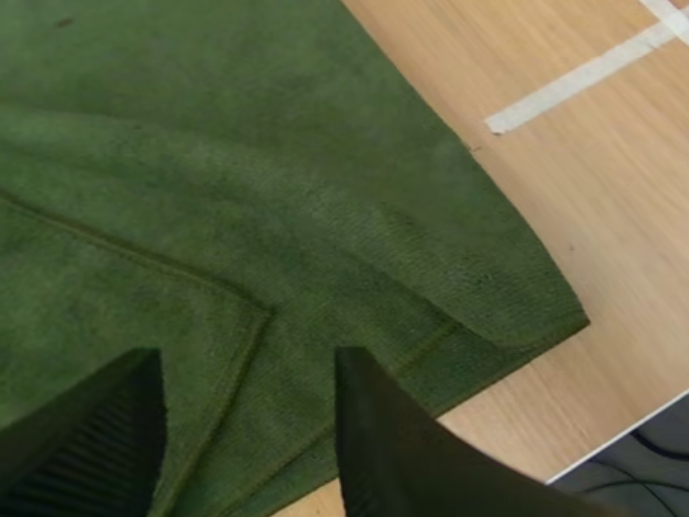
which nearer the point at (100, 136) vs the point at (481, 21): The point at (100, 136)
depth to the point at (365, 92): 11.7 inches
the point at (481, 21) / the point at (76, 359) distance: 10.6 inches
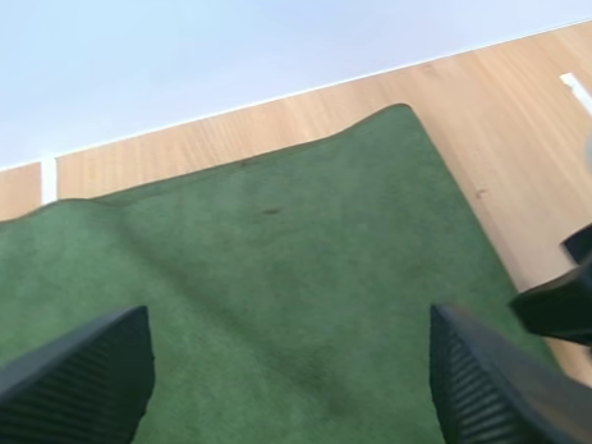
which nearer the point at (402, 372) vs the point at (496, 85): The point at (402, 372)
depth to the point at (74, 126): 16.2 inches
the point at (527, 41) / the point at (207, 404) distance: 16.0 inches
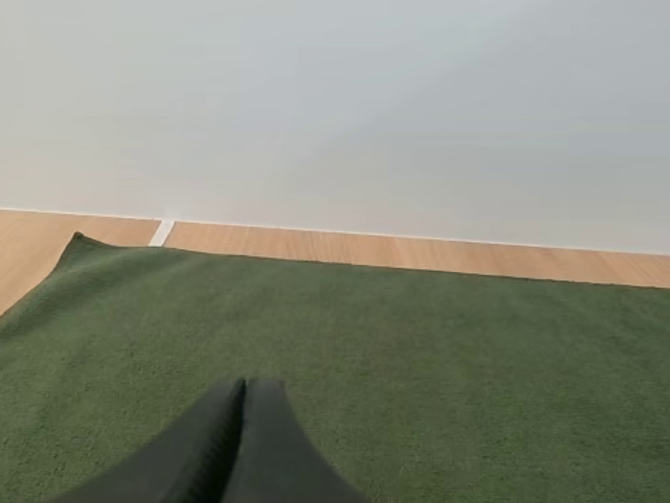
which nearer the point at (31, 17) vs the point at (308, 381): The point at (308, 381)
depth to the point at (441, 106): 17.3 inches
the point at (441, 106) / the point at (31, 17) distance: 12.7 inches
